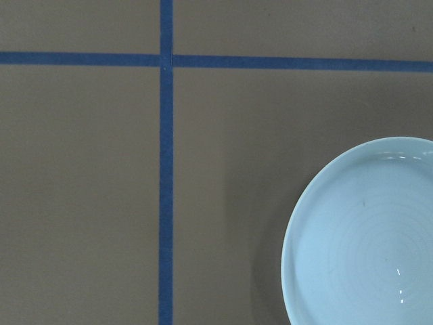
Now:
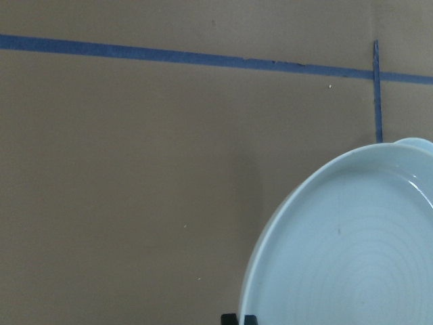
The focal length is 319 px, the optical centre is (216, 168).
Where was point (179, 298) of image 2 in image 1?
out of view
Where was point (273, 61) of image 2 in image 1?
out of view
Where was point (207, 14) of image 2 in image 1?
out of view
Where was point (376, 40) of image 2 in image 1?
out of view
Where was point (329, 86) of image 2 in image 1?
out of view
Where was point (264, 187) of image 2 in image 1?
out of view
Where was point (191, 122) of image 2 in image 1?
out of view
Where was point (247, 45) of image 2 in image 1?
out of view
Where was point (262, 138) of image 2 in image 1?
out of view
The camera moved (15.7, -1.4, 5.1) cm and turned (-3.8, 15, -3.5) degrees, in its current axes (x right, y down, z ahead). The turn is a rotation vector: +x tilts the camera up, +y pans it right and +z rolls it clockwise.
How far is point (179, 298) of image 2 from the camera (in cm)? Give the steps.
In image 1: out of view, so can't triangulate
Estimated depth: about 24.7 cm
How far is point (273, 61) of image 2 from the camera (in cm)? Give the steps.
In image 1: out of view, so can't triangulate
Estimated depth: about 28.0 cm
